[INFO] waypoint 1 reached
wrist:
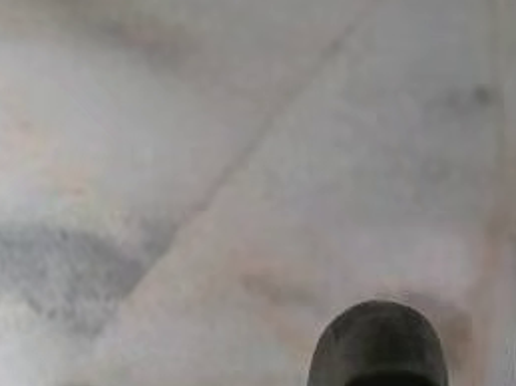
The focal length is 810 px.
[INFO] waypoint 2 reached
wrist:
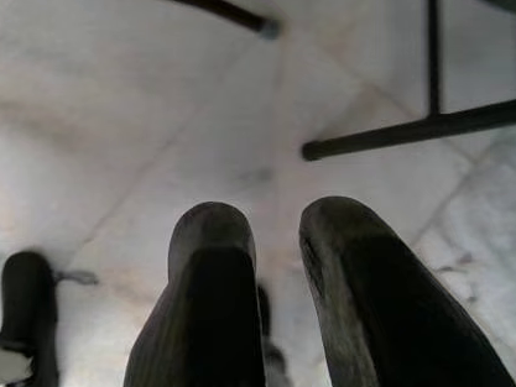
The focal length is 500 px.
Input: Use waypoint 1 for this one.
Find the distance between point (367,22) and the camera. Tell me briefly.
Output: 66.7 cm, roughly.
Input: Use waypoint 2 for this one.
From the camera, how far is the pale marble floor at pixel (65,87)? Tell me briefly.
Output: About 62.9 cm.
